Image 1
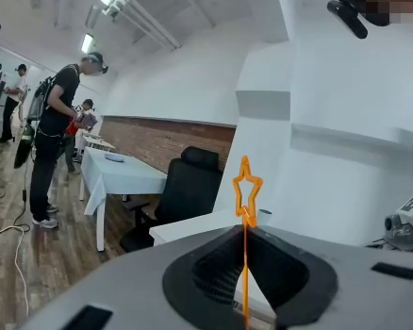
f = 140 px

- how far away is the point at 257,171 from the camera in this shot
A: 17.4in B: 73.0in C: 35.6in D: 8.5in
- C
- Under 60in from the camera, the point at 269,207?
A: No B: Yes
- B
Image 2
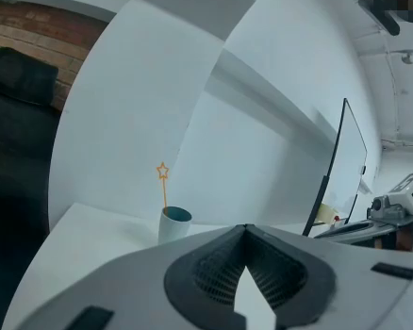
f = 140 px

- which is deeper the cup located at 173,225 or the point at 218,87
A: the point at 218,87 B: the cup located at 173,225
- A
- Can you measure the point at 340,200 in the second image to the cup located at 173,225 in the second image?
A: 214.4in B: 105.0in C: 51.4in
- C
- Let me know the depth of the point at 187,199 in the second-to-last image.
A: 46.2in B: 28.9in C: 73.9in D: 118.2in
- A
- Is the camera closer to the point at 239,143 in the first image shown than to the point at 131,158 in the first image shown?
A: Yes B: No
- A
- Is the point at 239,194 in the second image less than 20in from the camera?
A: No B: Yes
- A
